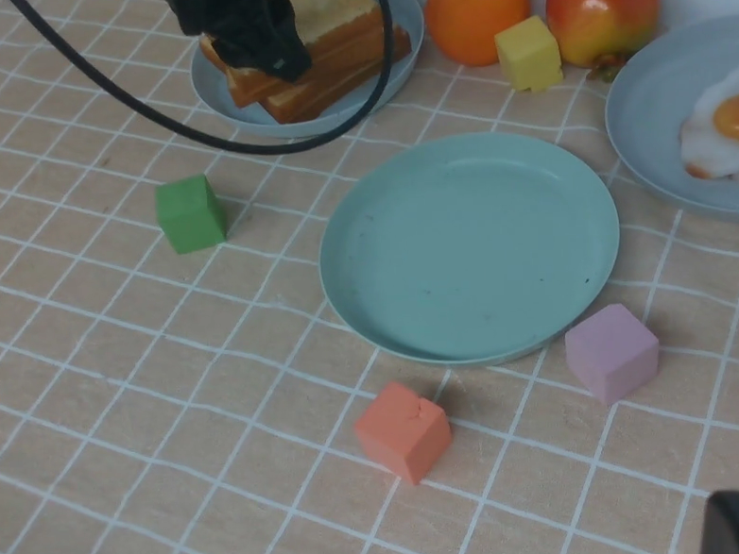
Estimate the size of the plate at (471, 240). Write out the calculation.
True span: about 18.6 cm
Edge pixels: (320, 249), (617, 249)
Span in pixels = 617 - 320 = 297 px
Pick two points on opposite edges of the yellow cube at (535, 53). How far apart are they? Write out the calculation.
True span: about 4.1 cm
Edge pixels: (503, 70), (557, 43)
Span in pixels = sqrt((557 - 503)^2 + (70 - 43)^2) = 60 px
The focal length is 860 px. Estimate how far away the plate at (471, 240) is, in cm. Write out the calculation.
Distance from the camera = focal length * true span / span in pixels = 860 * 18.6 / 297 = 53.9 cm
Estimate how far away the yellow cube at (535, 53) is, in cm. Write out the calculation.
Distance from the camera = focal length * true span / span in pixels = 860 * 4.1 / 60 = 58.8 cm
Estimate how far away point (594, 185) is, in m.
0.537
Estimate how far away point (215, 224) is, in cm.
58.1
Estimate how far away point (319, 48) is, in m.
0.608
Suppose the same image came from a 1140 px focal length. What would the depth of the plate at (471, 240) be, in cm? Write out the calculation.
Distance from the camera = focal length * true span / span in pixels = 1140 * 18.6 / 297 = 71.4 cm
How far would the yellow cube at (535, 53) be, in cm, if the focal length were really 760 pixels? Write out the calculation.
Distance from the camera = focal length * true span / span in pixels = 760 * 4.1 / 60 = 51.9 cm
